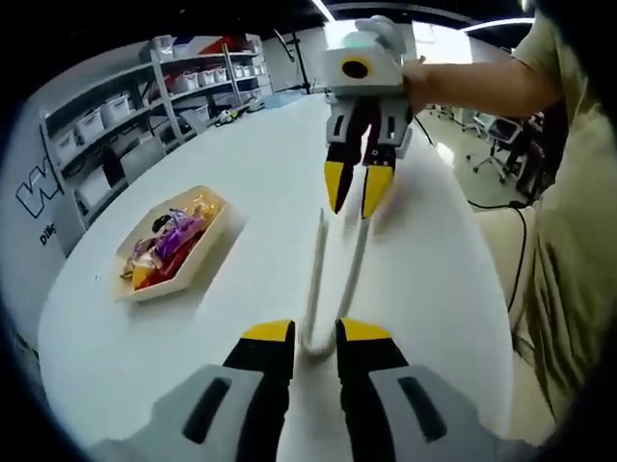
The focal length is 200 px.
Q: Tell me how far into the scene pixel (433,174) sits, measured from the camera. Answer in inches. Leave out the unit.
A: 9.9
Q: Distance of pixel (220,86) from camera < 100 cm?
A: No
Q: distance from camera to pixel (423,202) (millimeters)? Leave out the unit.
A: 211
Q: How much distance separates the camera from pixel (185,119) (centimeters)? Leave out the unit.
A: 155.8
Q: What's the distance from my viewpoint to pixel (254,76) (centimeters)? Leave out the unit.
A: 293.8
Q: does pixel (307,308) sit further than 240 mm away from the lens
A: No
